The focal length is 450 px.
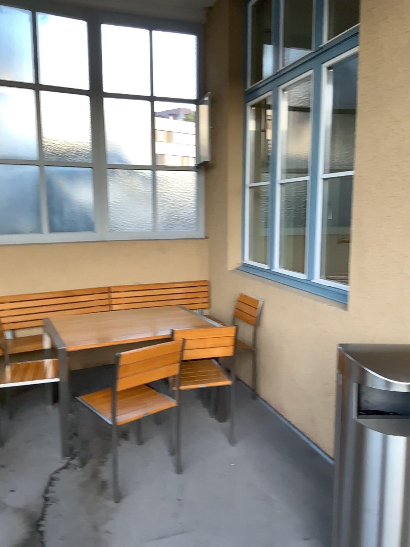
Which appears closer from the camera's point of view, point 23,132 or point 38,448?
point 38,448

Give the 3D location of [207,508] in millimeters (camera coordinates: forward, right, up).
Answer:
(2422, 16, -1286)

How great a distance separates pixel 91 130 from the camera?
14.9 feet

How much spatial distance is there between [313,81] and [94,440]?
9.44 feet

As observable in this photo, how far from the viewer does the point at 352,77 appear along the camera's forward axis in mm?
3072

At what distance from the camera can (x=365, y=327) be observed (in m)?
2.54

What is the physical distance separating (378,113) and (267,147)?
2.11 metres

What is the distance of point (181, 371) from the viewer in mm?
3297

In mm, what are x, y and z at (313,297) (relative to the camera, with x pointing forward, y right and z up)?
(3080, 745, -200)

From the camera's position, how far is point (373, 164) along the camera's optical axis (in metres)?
2.38

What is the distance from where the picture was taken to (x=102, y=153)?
4617 millimetres

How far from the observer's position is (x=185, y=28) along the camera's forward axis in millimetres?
4691

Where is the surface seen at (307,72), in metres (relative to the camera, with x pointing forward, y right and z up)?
(3.25, 0.74, 1.39)

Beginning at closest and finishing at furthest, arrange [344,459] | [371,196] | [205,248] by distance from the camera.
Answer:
1. [344,459]
2. [371,196]
3. [205,248]

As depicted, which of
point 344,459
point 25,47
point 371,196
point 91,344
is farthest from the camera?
point 25,47

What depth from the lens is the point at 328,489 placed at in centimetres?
256

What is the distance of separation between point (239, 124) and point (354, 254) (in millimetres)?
2241

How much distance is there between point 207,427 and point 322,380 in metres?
0.93

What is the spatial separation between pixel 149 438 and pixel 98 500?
695 millimetres

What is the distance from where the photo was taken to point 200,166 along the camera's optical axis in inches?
192

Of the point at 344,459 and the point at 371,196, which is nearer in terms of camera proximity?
the point at 344,459

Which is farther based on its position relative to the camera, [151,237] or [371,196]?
[151,237]

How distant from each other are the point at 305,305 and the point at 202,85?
8.88 ft
